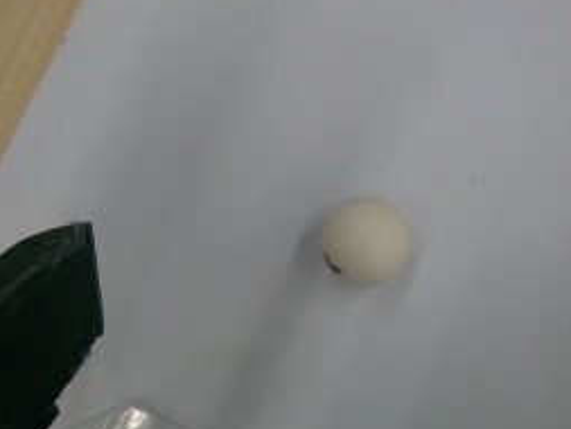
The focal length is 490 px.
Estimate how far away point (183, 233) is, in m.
0.264
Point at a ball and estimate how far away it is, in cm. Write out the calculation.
Pixel: (366, 240)
Edge pixels: (321, 242), (411, 242)
Apparent span = 411 - 321 = 90 px
True span ~ 4.1 cm
Distance = focal length * true span / apparent span = 490 * 4.1 / 90 = 22.3 cm
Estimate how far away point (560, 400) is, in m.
0.226
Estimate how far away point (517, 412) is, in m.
0.228
